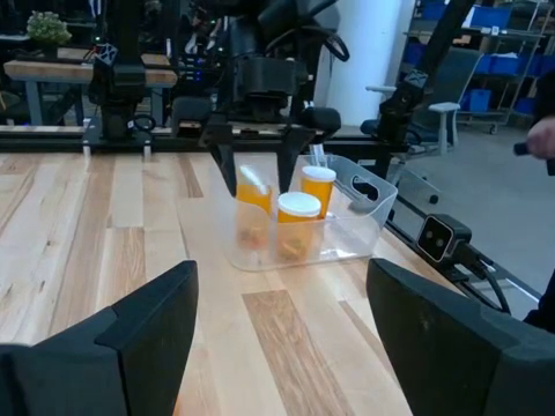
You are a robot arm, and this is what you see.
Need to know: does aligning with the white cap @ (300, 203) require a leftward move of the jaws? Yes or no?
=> No
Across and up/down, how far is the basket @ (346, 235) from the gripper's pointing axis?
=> 9.3 cm right, then 11.1 cm down
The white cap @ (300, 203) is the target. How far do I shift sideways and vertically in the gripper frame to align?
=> 3.9 cm right, then 7.2 cm down
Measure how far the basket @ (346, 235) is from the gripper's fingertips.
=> 32.1 cm
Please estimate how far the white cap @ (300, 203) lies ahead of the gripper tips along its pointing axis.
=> 28.0 cm
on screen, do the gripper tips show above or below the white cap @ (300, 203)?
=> Below
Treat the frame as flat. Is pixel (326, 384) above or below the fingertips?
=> Below
